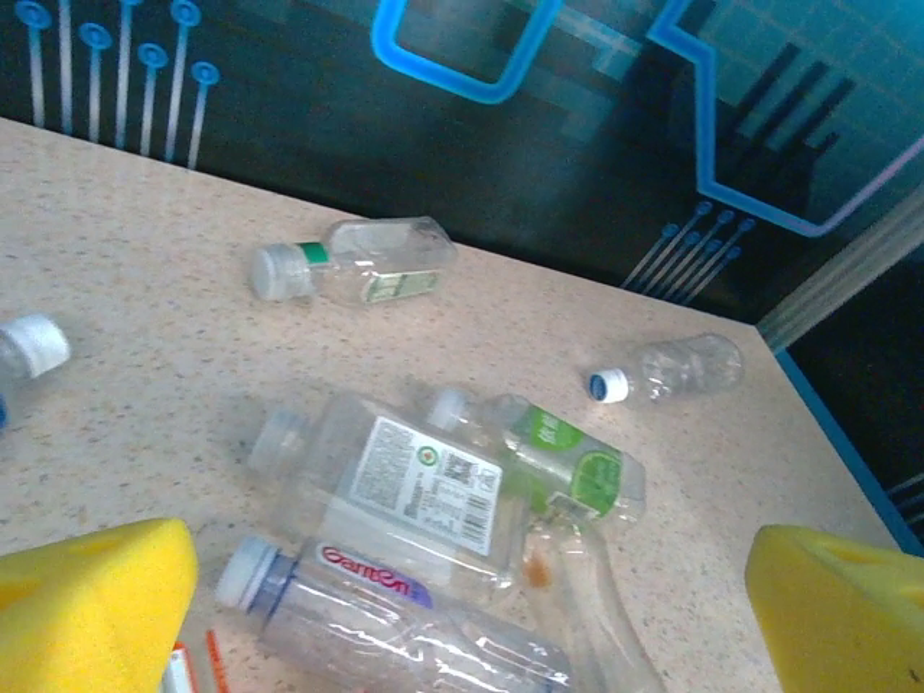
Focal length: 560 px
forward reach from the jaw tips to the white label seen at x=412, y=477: 18.6cm.
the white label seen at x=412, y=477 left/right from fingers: Left 3.3cm.
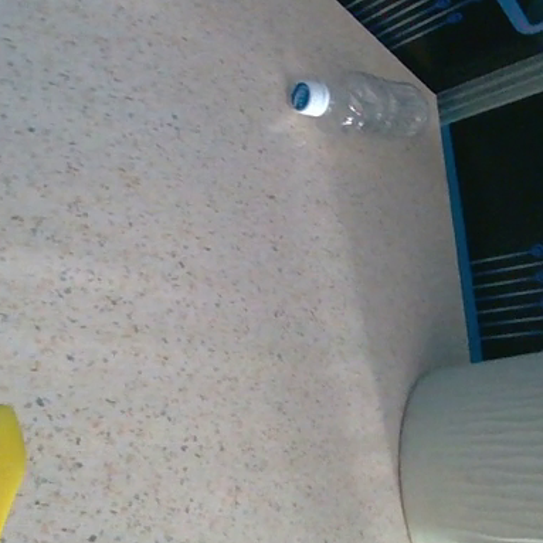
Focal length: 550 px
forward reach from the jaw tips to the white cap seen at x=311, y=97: 42.0cm.
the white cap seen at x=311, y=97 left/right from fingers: Right 1.4cm.
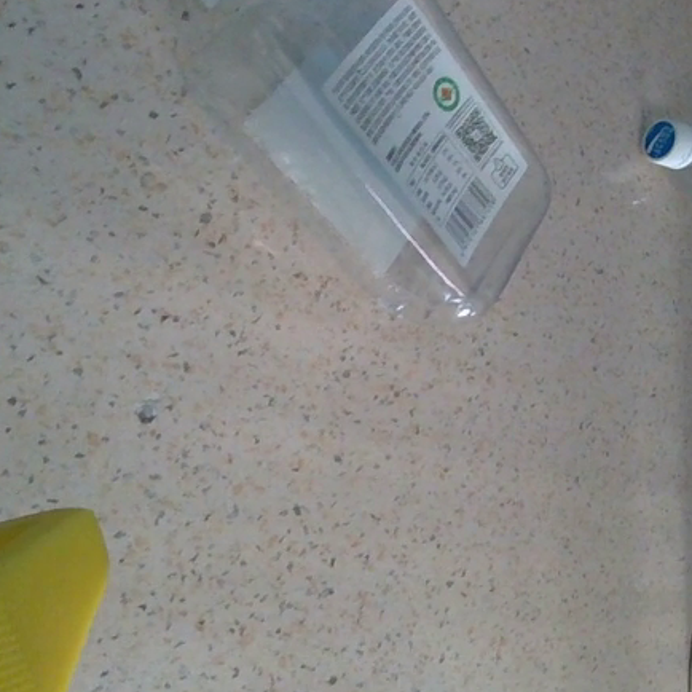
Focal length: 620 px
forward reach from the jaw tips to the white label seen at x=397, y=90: 16.6cm.
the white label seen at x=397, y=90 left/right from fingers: Left 0.5cm.
